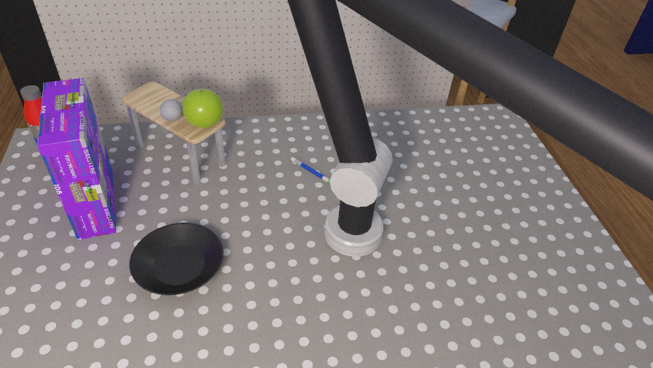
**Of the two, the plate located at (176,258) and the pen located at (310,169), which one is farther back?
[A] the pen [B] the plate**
[A] the pen

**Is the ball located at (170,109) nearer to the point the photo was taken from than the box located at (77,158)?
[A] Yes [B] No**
[B] No

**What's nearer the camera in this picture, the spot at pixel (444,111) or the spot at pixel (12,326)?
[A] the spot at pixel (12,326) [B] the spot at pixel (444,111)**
[A] the spot at pixel (12,326)

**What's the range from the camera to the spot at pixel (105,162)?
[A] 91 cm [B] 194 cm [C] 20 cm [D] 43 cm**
[A] 91 cm

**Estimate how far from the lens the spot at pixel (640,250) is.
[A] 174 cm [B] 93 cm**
[A] 174 cm

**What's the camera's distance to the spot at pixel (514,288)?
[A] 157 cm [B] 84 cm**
[B] 84 cm

